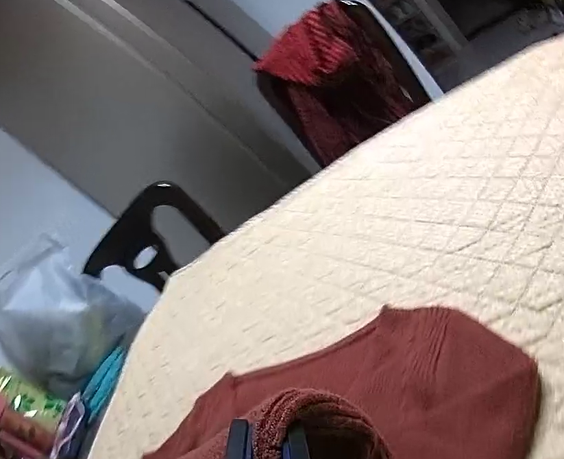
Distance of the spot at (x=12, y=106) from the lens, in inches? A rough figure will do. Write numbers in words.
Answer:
Forty-six inches.
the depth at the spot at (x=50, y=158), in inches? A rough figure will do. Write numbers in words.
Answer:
Fifty-one inches.
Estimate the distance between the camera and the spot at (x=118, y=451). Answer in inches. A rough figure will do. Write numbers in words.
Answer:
Twenty inches.
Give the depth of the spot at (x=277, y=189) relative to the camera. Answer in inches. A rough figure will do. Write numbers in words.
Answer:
Forty-nine inches.
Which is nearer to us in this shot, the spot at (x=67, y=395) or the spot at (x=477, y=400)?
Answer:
The spot at (x=477, y=400).
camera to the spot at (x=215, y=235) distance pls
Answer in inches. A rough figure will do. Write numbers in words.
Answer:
Thirty-seven inches.
